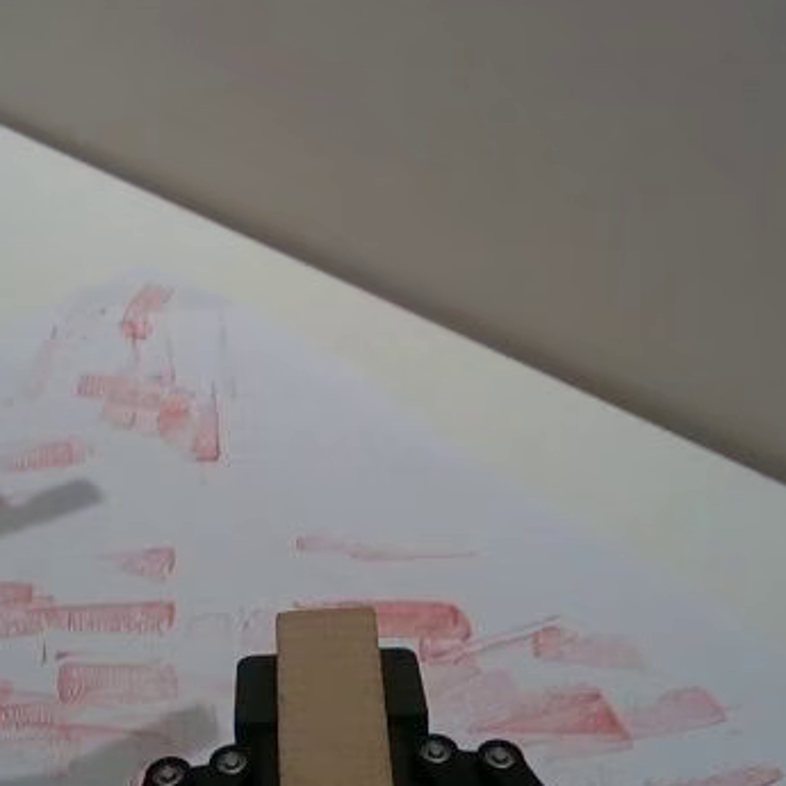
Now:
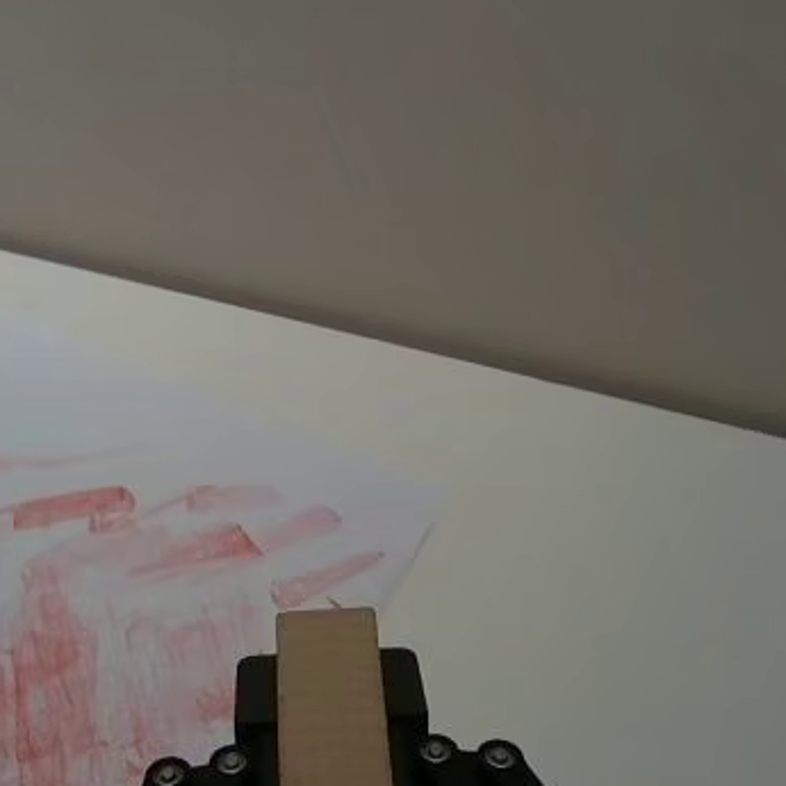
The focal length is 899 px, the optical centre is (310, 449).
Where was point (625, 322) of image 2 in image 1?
out of view
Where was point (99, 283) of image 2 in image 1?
[418, 334]
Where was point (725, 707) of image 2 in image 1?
out of view
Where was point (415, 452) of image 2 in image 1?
out of view
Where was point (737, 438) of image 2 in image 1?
out of view
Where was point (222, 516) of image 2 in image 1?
[576, 672]
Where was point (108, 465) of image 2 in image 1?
[437, 573]
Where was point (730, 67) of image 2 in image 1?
out of view
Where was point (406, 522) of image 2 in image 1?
out of view
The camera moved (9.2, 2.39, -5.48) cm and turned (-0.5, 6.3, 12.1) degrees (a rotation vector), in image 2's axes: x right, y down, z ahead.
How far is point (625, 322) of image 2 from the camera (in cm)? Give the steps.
Match in image 1: out of view, so can't triangulate
Depth ≈ 37.4 cm
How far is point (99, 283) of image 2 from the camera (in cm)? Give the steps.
Match in image 1: (418, 334)
Lens distortion: small
Corrected for the turn = (418, 334) rotated by (0.5, -6.3, -12.1) degrees = (292, 317)
Parallax in x = 292 - 99 = 193 px
Pixels from centre = 292 - 310 = -18 px
Depth = (focal length × move right - pixels from centre × move ahead) / parallax = (899 × 9.2 - (-18) × (-5.48)) / 193 = (8270.8 - 98.64) / 193 = 8172.16 / 193 = 42.3 cm
